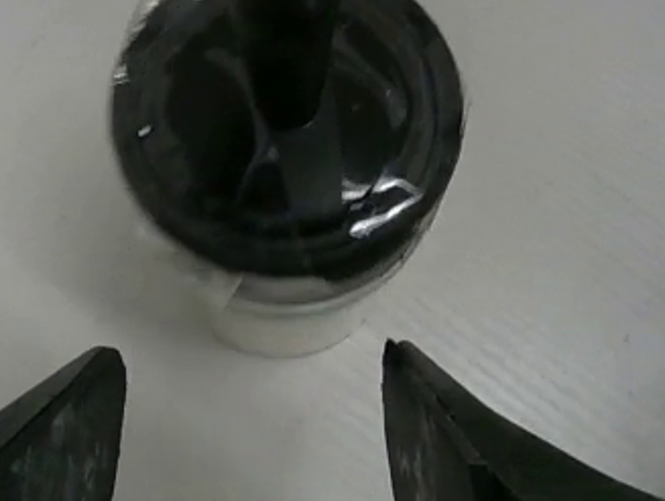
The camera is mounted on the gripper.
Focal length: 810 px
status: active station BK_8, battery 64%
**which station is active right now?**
BK_8

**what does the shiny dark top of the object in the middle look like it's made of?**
it looks like glossy black plastic, maybe with a clear film over it.

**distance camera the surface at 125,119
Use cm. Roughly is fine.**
13

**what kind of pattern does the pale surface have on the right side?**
faint diagonal streaks, like wood grain

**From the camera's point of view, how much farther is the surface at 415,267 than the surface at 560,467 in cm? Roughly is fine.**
15

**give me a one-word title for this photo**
reaching

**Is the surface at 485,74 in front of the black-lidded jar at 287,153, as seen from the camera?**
No

